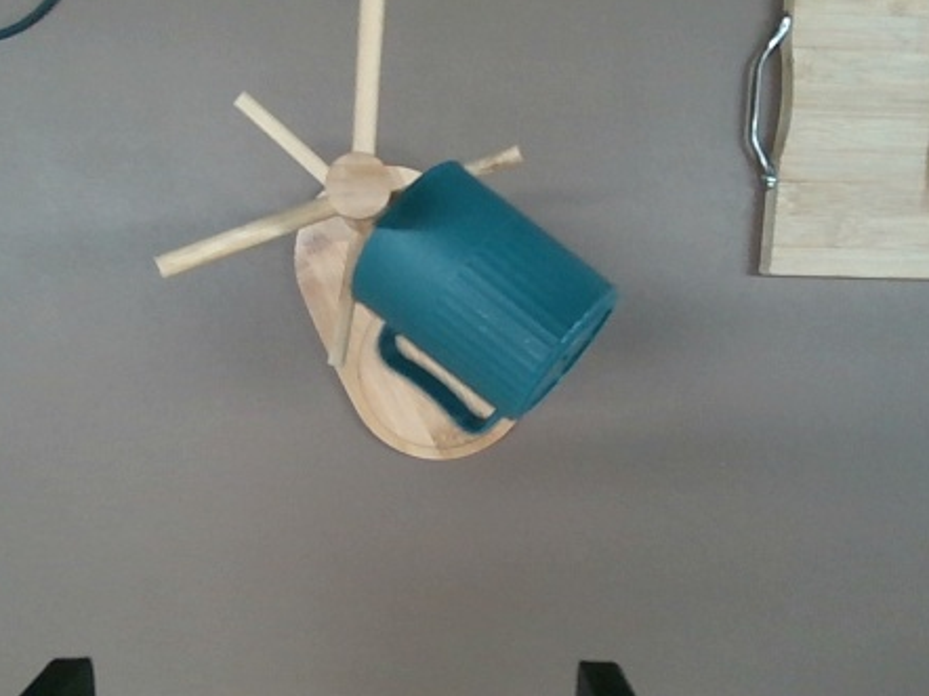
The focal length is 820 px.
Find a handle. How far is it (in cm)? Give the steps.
Location: (402, 360)
Opposite edges: (378, 340), (490, 428)
Span in the image = sqrt((490 - 378)^2 + (428 - 340)^2) = 142 px
Physical span: about 7.2 cm
Depth = focal length * physical span / span in the image = 820 * 7.2 / 142 = 41.6 cm
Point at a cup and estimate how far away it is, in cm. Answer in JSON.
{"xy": [461, 276], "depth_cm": 34.2}
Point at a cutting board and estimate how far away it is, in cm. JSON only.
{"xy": [854, 209], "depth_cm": 57.4}
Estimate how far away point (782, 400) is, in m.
0.613
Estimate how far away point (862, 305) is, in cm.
60.2
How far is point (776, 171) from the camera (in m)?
0.569
